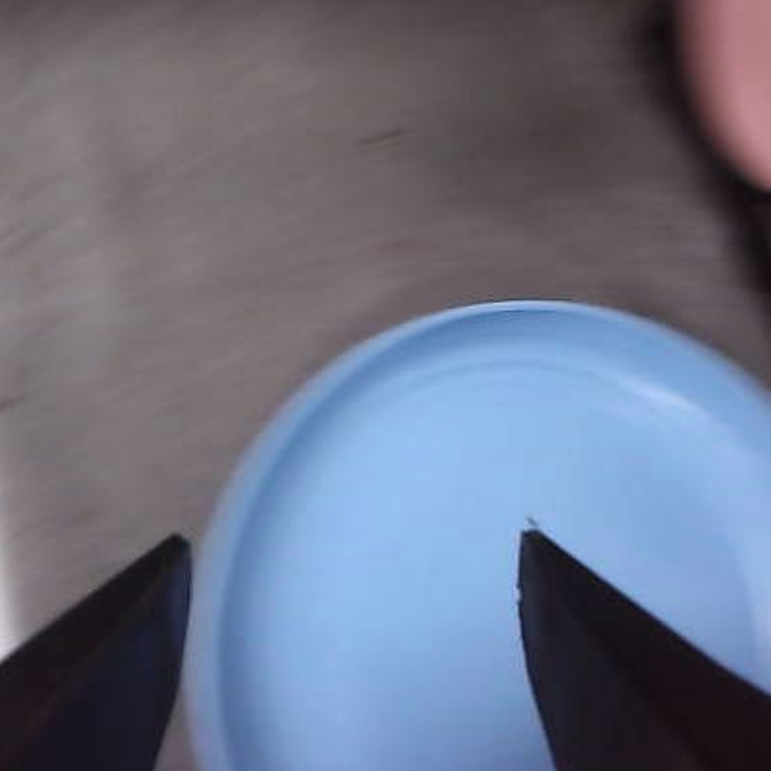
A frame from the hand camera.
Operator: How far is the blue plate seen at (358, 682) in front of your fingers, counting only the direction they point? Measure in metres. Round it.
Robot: 0.10
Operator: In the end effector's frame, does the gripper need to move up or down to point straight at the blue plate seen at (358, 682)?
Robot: down
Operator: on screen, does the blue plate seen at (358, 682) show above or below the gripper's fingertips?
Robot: below
